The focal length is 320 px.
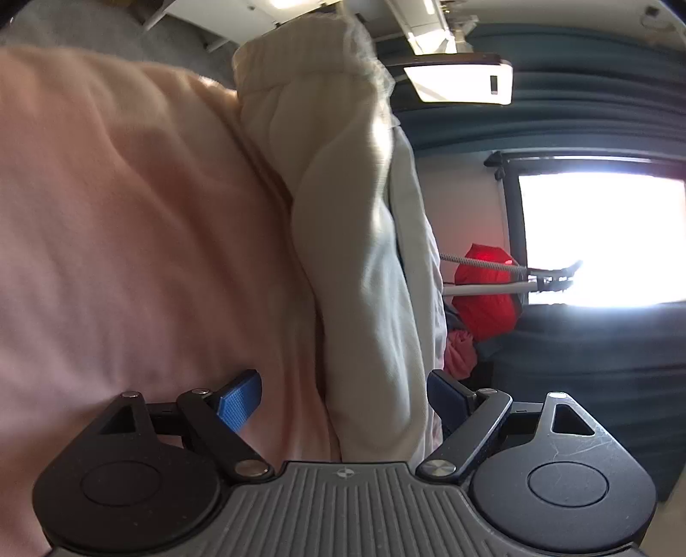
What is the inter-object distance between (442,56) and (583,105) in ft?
3.197

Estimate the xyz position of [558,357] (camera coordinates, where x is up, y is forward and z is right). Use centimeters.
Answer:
(-31.9, 140.5, 112.6)

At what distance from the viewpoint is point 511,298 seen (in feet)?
3.963

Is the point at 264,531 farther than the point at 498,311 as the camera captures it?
No

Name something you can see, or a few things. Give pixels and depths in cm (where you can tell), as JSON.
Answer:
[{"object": "cream-white garment", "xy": [343, 240]}, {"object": "bright window", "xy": [600, 240]}, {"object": "pale bedspread", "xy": [129, 214]}, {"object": "white chair", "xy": [459, 77], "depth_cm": 83.9}, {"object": "garment steamer", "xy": [545, 279], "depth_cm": 99.8}]

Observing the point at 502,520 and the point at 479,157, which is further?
the point at 479,157

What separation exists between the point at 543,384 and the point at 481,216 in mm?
975

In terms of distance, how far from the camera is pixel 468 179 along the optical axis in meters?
1.482

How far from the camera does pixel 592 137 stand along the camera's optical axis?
42.71 inches

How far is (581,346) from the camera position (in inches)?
52.51

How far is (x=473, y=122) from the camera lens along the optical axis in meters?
1.309

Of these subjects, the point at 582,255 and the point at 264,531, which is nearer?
the point at 264,531

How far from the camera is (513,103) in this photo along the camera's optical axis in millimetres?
1200

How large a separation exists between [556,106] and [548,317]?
1.079 m

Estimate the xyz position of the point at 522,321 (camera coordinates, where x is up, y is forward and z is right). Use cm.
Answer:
(-12.2, 143.6, 89.4)

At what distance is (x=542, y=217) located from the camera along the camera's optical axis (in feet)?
4.764

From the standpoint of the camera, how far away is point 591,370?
52.20 inches

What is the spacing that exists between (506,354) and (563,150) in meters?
1.151
